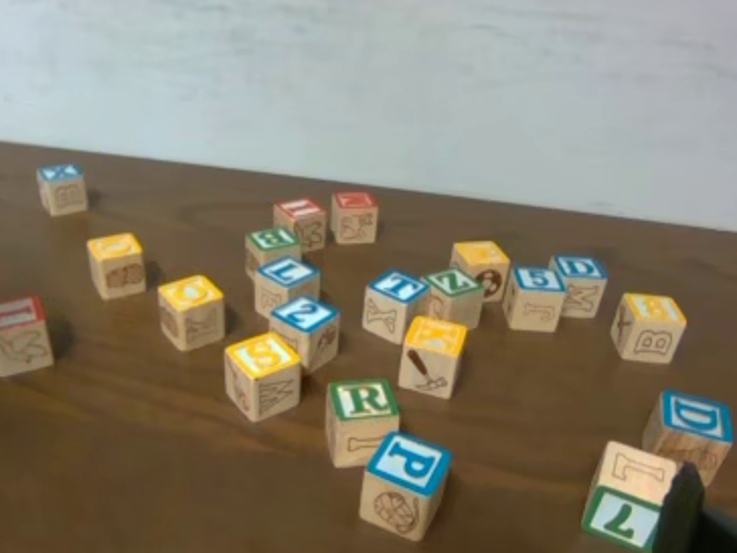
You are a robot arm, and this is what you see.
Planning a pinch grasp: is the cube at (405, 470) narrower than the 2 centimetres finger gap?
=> Nope.
